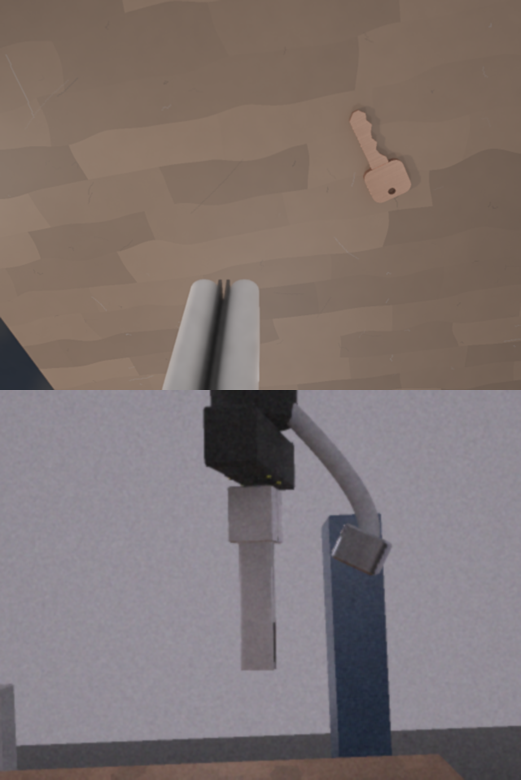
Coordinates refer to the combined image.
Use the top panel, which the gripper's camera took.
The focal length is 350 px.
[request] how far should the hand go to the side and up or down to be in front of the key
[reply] 2.6 inches right; 0.1 inches up
